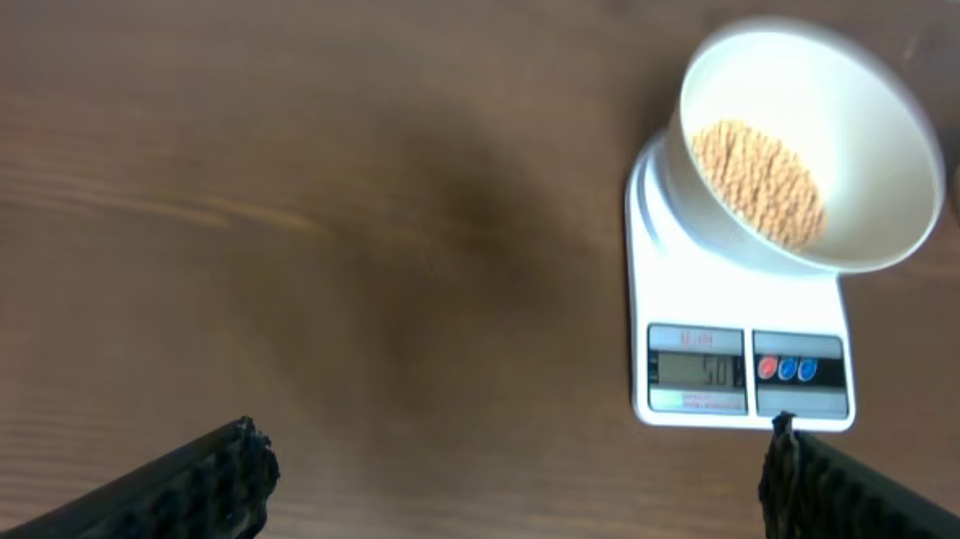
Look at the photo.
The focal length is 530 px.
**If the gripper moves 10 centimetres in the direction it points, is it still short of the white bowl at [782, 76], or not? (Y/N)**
Y

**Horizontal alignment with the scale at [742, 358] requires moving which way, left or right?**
right

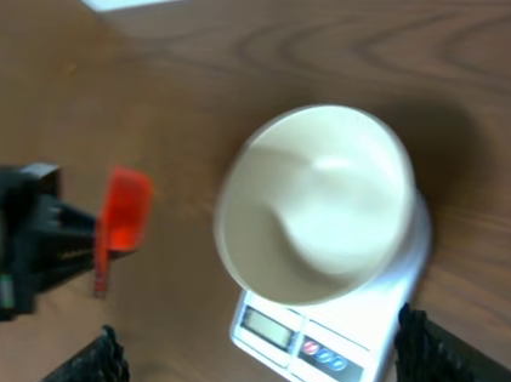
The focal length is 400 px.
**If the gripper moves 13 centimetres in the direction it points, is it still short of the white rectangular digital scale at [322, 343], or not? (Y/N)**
Y

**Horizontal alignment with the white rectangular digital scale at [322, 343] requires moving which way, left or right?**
right

